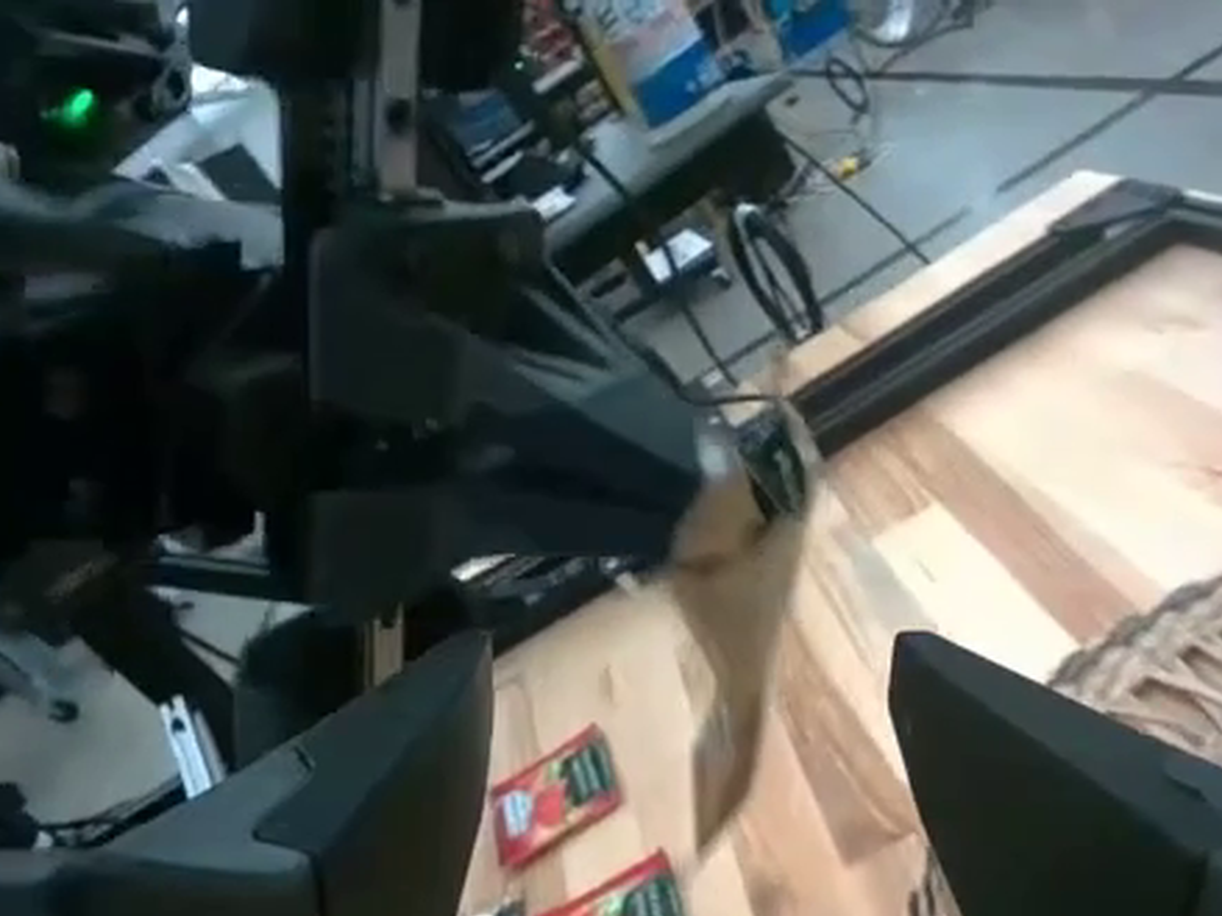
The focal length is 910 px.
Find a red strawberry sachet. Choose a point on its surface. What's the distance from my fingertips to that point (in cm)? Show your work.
Where the fingertips would meet: pixel (694, 661), depth ≈ 10.9 cm
Red strawberry sachet: pixel (563, 792), depth ≈ 49.0 cm
Ahead = object depth − fingertip depth = 49.0 − 10.9 = 38.1 cm
Right of the fingertips ≈ -3.4 cm
Down from the fingertips ≈ 13.6 cm
Distance = √(ahead² + right² + down²) = √(38.1² + (-3.4)² + 13.6²) = 40.6 cm
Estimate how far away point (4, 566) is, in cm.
13.0
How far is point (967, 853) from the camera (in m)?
0.09
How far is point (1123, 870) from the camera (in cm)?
6.6
